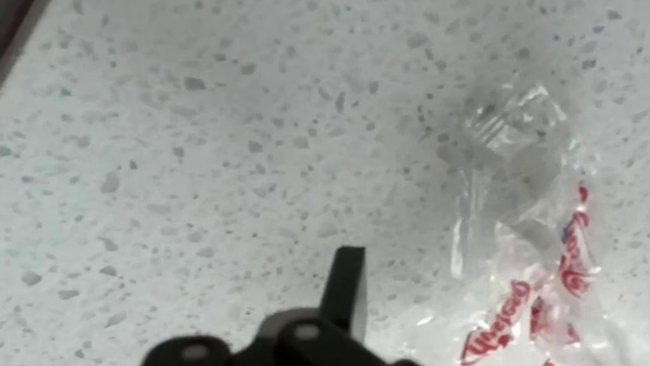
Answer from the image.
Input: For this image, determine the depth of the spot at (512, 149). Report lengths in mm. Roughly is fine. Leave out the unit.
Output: 191
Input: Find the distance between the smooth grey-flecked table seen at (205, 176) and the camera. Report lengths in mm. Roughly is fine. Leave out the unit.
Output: 186
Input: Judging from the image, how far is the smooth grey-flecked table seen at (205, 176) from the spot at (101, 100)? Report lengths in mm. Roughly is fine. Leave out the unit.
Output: 33
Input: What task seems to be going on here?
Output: Possibly picking up a plastic wrapper
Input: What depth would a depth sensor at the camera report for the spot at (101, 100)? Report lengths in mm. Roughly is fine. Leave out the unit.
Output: 176
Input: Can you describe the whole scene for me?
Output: A pale surface with grey flecks fills most of the view, with a crumpled clear plastic wrapper with red lettering lying on the right. Part of a black gripper shows at the bottom, and there is a dark edge in the top left corner.
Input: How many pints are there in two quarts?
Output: Four pints
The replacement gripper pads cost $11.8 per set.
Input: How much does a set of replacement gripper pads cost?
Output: A set of replacement gripper pads costs $11.8.
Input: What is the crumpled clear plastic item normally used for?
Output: Packaging a product
